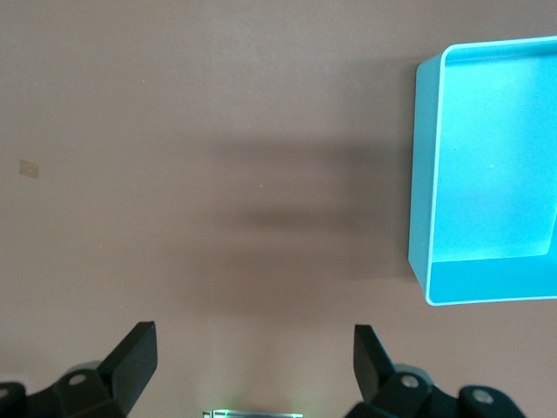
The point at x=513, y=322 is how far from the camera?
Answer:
About 57.8 cm.
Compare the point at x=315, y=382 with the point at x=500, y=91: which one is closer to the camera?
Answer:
The point at x=500, y=91.
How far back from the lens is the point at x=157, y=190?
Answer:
About 51.8 cm.
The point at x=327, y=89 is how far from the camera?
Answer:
About 46.5 cm.
